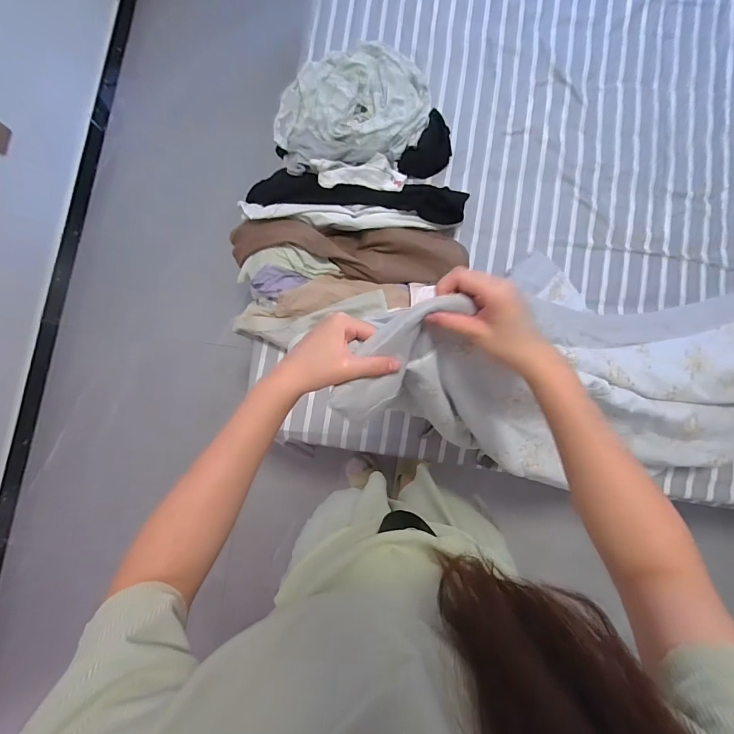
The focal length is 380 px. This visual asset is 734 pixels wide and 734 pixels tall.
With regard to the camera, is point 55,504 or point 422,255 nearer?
point 422,255

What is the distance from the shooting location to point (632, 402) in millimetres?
630

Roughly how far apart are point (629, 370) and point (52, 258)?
71.89 inches

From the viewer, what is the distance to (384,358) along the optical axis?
13.76 inches

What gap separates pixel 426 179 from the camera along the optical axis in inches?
36.91

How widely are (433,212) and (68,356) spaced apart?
58.12 inches

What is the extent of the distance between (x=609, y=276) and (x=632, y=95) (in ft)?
1.542

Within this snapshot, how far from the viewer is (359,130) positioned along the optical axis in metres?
0.870

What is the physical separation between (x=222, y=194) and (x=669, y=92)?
1.657 metres

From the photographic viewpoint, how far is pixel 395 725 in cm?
18.2

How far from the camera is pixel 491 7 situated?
38.76 inches

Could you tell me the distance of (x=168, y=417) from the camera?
1.647 metres

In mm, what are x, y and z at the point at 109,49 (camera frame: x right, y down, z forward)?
(-1028, -1270, 1530)

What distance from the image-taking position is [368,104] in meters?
0.907

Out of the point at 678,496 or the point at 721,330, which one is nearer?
the point at 721,330

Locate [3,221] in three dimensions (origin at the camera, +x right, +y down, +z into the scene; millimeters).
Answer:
(-1147, -459, 1207)

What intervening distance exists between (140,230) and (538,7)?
160.2 centimetres

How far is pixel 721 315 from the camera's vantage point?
79.2 centimetres

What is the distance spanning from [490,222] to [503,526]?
1.105 m

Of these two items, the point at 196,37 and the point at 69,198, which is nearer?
the point at 69,198

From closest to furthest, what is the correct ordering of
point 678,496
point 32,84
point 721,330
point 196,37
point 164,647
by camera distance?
point 164,647, point 721,330, point 678,496, point 32,84, point 196,37

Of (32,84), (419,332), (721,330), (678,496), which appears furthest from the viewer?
(32,84)

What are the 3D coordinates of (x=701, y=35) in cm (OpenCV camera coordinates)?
(84.6, -84.0, 96.8)
